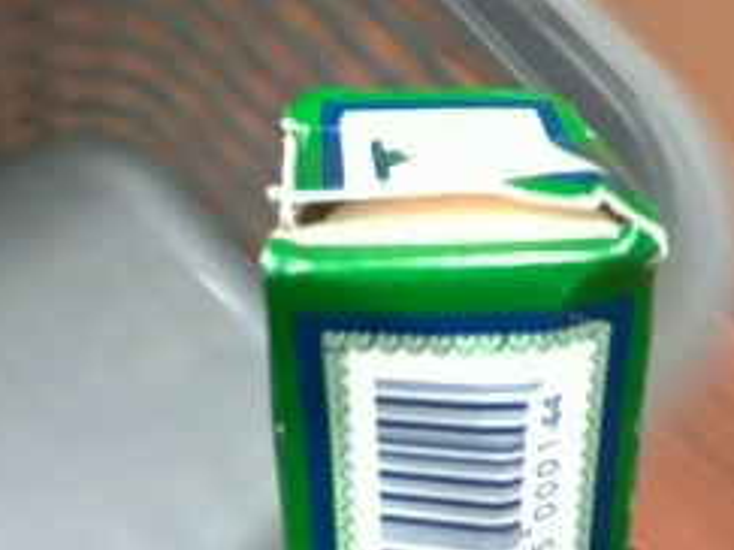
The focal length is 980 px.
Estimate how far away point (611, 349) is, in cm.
6.1
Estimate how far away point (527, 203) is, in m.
0.065
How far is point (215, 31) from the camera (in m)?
0.413
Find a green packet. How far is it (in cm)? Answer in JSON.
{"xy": [469, 240], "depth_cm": 6.0}
